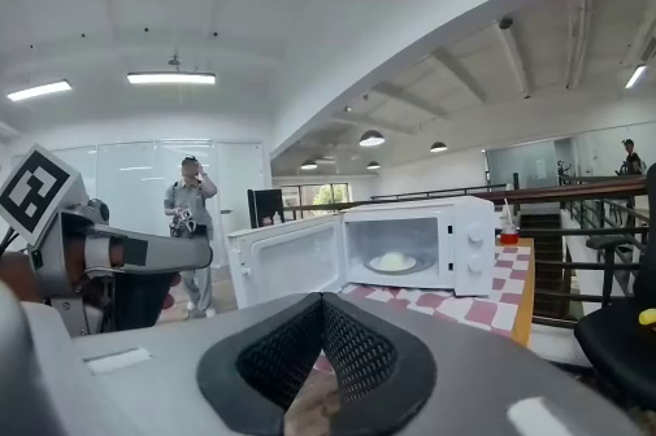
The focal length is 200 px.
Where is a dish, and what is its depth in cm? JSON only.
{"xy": [391, 264], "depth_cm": 60.4}
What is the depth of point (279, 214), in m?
2.213
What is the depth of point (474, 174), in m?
4.145
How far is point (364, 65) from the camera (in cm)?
167.8
